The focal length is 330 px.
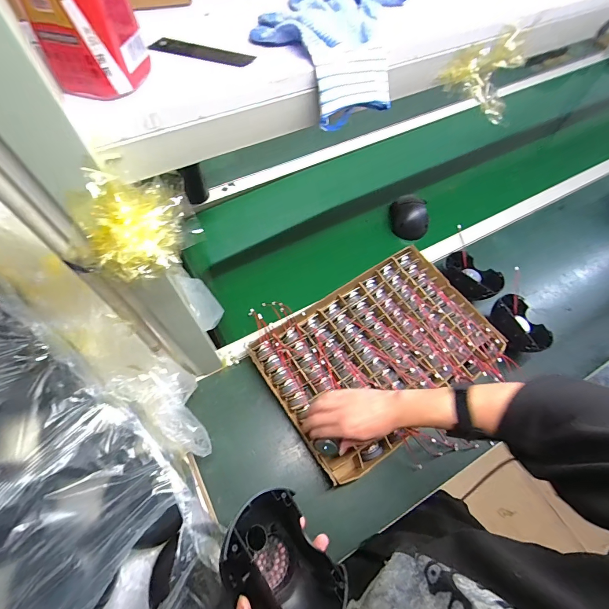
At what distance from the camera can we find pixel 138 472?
491mm

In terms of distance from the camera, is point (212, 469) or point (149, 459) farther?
point (212, 469)

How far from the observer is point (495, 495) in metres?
1.26

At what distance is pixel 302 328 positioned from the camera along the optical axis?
0.67m

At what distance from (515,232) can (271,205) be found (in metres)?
0.75

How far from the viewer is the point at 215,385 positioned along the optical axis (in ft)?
2.20

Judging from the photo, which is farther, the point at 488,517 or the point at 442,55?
the point at 488,517

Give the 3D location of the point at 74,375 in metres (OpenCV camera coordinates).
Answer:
(-0.359, 0.111, 0.509)

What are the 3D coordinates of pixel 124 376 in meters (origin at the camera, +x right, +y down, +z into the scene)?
(-0.291, 0.117, 0.527)

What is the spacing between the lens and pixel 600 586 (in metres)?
0.22

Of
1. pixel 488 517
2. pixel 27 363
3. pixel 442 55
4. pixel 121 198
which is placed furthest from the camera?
pixel 488 517

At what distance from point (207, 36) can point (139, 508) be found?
1.963 feet

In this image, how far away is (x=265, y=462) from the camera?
61.5 cm

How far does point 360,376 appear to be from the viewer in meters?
0.63

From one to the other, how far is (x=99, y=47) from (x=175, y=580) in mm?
595

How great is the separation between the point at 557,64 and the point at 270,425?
5.721ft

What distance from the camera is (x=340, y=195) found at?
1031mm

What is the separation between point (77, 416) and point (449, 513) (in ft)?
1.94

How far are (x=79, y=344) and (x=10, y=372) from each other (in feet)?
0.37

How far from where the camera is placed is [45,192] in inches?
9.16

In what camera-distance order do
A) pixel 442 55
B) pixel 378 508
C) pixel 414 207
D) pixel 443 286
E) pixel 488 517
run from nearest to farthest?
1. pixel 442 55
2. pixel 378 508
3. pixel 443 286
4. pixel 414 207
5. pixel 488 517

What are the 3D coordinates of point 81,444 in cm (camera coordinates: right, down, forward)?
(-32.0, 20.0, 46.8)

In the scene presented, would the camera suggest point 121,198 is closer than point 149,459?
Yes
